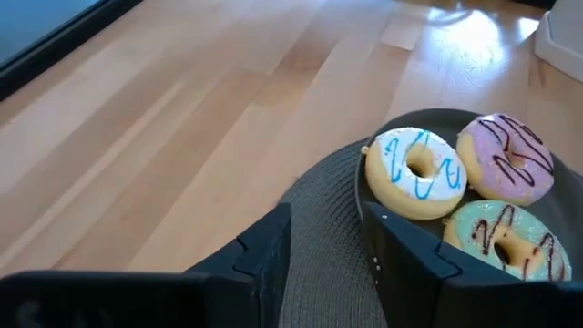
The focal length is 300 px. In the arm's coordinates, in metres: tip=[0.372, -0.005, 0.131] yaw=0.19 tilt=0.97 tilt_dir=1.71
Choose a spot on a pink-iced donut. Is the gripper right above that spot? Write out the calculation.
Pink-iced donut: pixel (505, 155)
Where the gripper would land: (296, 296)
Gap right in the picture: about 0.169 m
Gap up in the picture: about 0.100 m
Picture right, in the arm's axes = (cos(yaw), sin(yaw)) = (cos(0.19), sin(0.19)) = (0.982, 0.189)
Picture up, in the arm's axes = (-sin(yaw), cos(yaw)) = (-0.189, 0.982)
Move = gap right * picture right + gap up * picture up = 0.169 * (0.982, 0.189) + 0.100 * (-0.189, 0.982) = (0.147, 0.130) m
Goal = tip + move = (0.372, -0.005) + (0.147, 0.130) = (0.519, 0.125) m
Distance to move = sqrt(0.147^2 + 0.130^2) = 0.196 m
Lined up (within 0.02 m)? 0.196 >= 0.02, so no
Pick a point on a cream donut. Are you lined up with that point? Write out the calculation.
Cream donut: pixel (414, 168)
Where the gripper would land: (296, 296)
Gap right in the picture: about 0.101 m
Gap up in the picture: about 0.100 m
Picture right, in the arm's axes = (cos(yaw), sin(yaw)) = (cos(0.19), sin(0.19)) = (0.982, 0.189)
Picture up, in the arm's axes = (-sin(yaw), cos(yaw)) = (-0.189, 0.982)
Move = gap right * picture right + gap up * picture up = 0.101 * (0.982, 0.189) + 0.100 * (-0.189, 0.982) = (0.080, 0.117) m
Goal = tip + move = (0.372, -0.005) + (0.080, 0.117) = (0.452, 0.112) m
Distance to move = sqrt(0.080^2 + 0.117^2) = 0.142 m
Lined up (within 0.02 m)? 0.142 >= 0.02, so no
